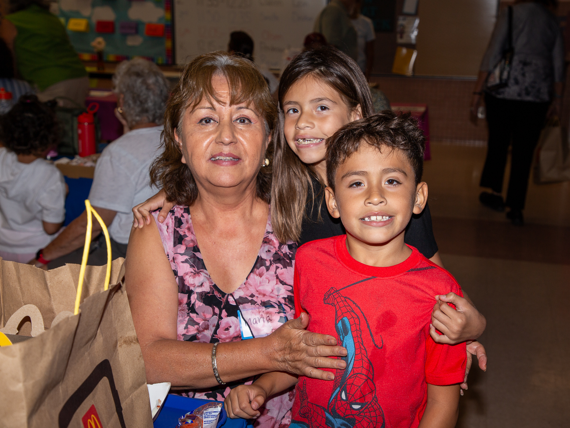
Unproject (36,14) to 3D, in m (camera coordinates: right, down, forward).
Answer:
(-2.07, -1.66, 4.12)

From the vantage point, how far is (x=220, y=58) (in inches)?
55.6

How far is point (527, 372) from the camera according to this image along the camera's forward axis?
259 centimetres

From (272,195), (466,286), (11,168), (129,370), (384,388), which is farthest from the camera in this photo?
(466,286)

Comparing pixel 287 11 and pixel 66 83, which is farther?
pixel 287 11

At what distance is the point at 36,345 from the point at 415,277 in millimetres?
783

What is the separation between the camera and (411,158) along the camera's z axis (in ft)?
3.98

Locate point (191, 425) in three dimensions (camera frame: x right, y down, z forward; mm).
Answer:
(-188, 424, 985)

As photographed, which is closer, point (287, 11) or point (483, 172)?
point (483, 172)

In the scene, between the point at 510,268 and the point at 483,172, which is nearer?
the point at 510,268

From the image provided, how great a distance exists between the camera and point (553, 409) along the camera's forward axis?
232cm

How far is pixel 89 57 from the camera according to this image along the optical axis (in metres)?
8.46

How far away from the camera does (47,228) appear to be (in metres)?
2.77

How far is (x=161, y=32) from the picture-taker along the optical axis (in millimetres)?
8165

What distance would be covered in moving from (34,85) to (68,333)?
4137 millimetres

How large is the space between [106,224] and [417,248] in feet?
5.67

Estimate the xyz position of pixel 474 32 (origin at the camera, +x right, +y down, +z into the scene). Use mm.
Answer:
(3065, -2934, 7820)

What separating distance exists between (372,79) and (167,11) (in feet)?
11.9

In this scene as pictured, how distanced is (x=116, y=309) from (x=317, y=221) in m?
0.78

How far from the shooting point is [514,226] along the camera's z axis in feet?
15.2

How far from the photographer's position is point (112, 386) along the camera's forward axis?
0.88 metres

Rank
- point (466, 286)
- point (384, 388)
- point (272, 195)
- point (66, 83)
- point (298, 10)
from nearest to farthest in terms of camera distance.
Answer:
point (384, 388), point (272, 195), point (466, 286), point (66, 83), point (298, 10)

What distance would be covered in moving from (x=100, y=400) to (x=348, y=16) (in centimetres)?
509
